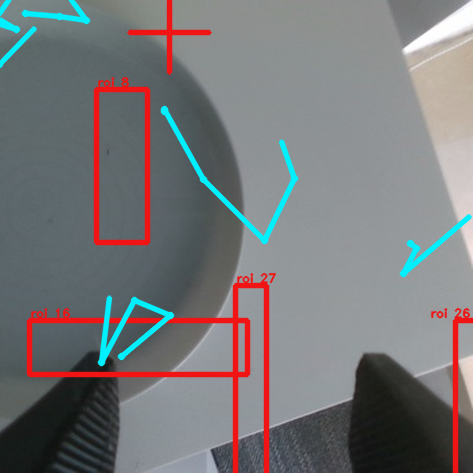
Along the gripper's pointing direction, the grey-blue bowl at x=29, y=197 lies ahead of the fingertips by 163 mm.
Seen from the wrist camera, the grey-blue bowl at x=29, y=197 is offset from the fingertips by 89 mm left.
